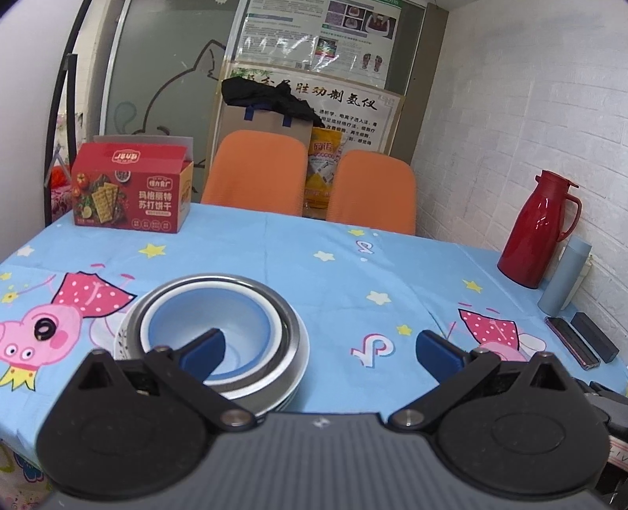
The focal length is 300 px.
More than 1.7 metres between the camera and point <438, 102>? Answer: no
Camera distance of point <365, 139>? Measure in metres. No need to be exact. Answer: 1.4 metres
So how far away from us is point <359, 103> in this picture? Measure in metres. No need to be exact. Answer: 1.3 metres
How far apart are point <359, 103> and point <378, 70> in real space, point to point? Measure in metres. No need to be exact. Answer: 0.2 metres
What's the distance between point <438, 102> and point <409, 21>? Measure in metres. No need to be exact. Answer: 0.5 metres
